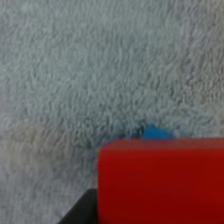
**How far is the red cube seen at (174,191) from the point at (219,197)? [centimetres]**
1.1 cm

**How far from the camera would you say the red cube seen at (174,191) is? [centimetres]**
9.5 cm

**Does the point at (2,62) sit beyond the 40 cm mark from the camera? Answer yes or no.**
No

**How do the point at (219,197) and the point at (49,100) compare, which is closer to the camera?**
The point at (219,197)

**Find the depth of the point at (203,55). [centimetres]**
18.1 cm

**Report the depth value at the point at (12,214). [centimetres]**
18.1 cm

**Taking depth into account, what's the distance between the point at (203,55) and the point at (166,27)? [centimetres]**
2.2 cm

